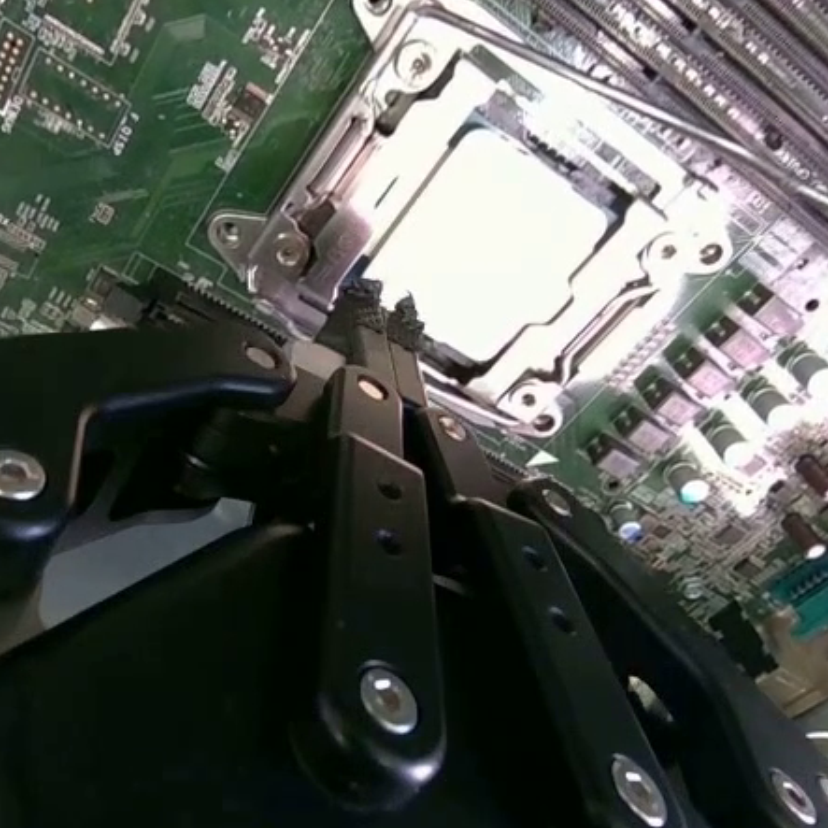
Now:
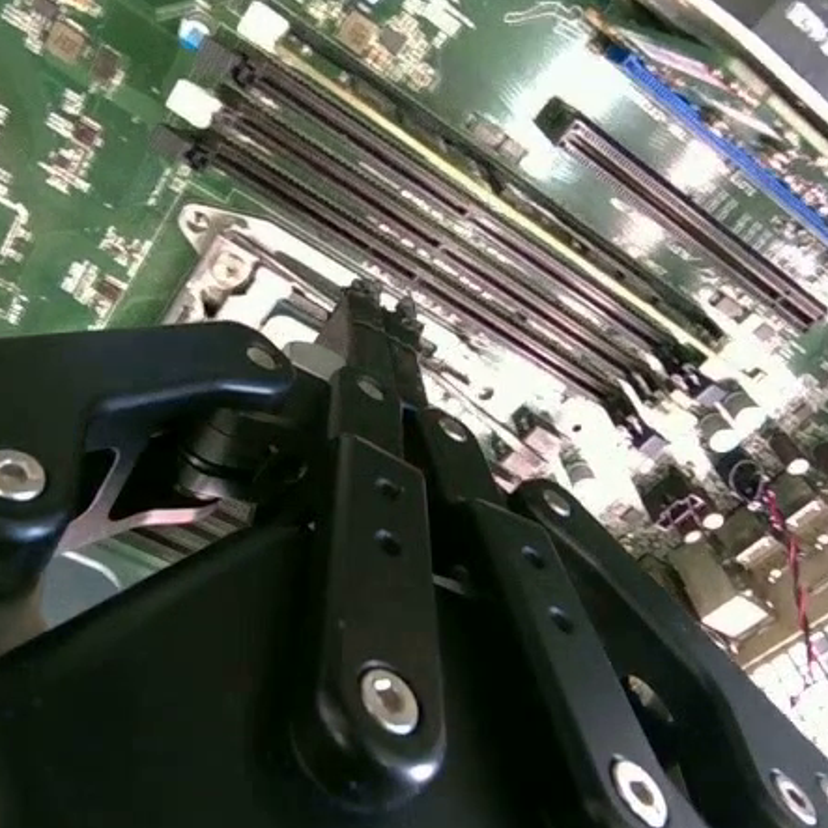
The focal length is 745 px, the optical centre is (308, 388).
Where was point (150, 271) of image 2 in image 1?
[306, 76]
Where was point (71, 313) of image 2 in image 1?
[197, 139]
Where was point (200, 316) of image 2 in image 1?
[367, 135]
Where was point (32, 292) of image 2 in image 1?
[147, 108]
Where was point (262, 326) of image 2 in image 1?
[451, 147]
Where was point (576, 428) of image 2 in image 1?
[811, 305]
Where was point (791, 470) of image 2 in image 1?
out of view
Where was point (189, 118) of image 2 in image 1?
out of view
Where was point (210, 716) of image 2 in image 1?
on the gripper
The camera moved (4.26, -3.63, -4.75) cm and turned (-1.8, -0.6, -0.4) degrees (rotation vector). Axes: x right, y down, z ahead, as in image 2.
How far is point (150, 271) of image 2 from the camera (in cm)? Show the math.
Same point in image 1: (306, 76)
Lens distortion: small
Corrected for the turn = (306, 76) rotated by (1.8, 0.6, 0.4) degrees = (316, 48)
Parallax in y = 48 - 271 = -223 px
Pixels from centre = 48 - 388 = -340 px
Depth = (focal length * move down - pixels from centre * move ahead) / parallax = (745 * (-3.63) - (-340) * (-4.75)) / (-223) = (-2704.35 - 1615) / (-223) = -4319.35 / (-223) = 19.4 cm
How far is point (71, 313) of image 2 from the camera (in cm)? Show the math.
Same point in image 1: (197, 139)
Lens distortion: small
Corrected for the turn = (197, 139) rotated by (1.8, 0.6, 0.4) degrees = (206, 112)
Parallax in y = 112 - 313 = -201 px
Pixels from centre = 112 - 388 = -276 px
Depth = (focal length * move down - pixels from centre * move ahead) / parallax = (745 * (-3.63) - (-276) * (-4.75)) / (-201) = (-2704.35 - 1311) / (-201) = -4015.35 / (-201) = 20.0 cm
